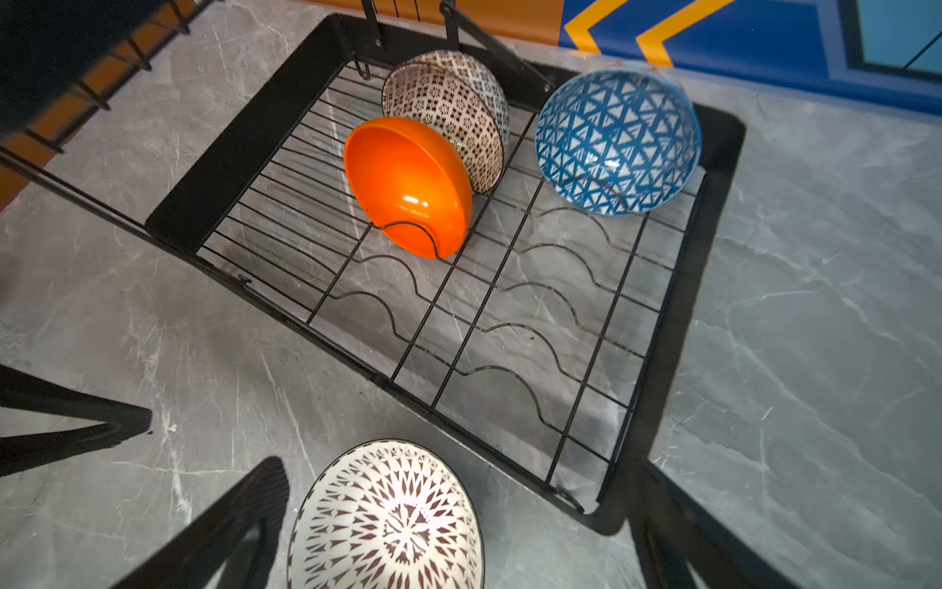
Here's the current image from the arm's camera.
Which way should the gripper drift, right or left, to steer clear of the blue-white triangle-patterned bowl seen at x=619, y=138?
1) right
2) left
2

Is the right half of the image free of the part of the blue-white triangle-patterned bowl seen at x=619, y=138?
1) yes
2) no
2

